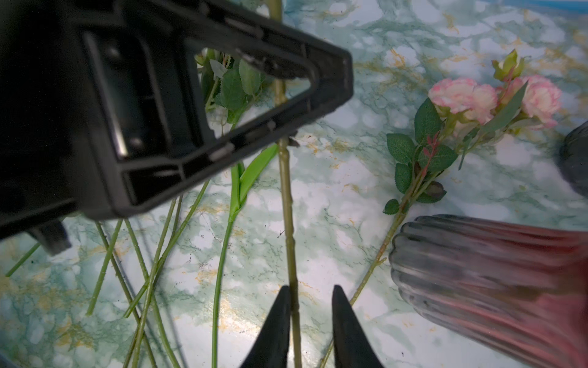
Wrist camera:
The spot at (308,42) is 21.9 cm above the table.
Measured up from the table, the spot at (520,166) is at 0.0 cm.
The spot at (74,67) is 23.6 cm above the table.
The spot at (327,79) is 21.0 cm above the table.
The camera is 27.4 cm above the table.
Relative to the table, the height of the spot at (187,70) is 21.5 cm.
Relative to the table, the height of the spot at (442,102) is 4.9 cm.
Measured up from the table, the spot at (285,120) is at 20.9 cm.
